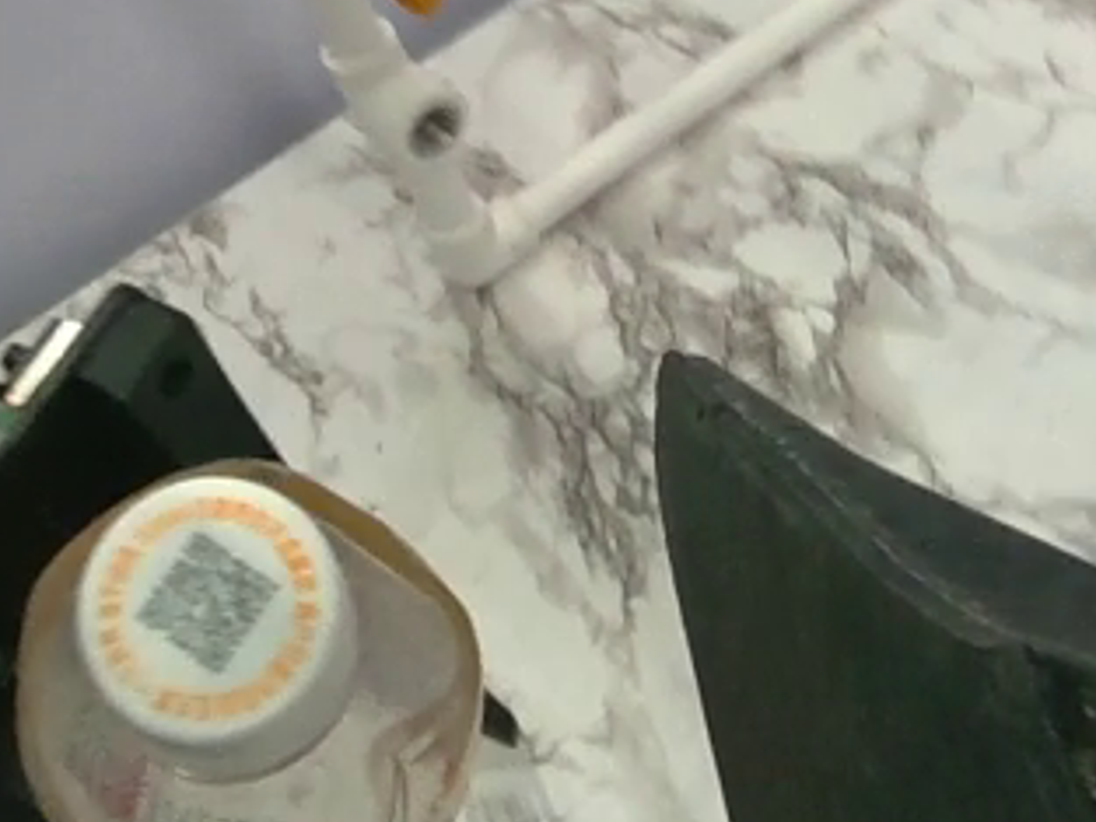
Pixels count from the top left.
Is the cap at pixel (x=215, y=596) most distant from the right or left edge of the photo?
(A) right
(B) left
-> A
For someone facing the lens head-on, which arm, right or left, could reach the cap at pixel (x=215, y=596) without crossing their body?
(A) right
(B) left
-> A
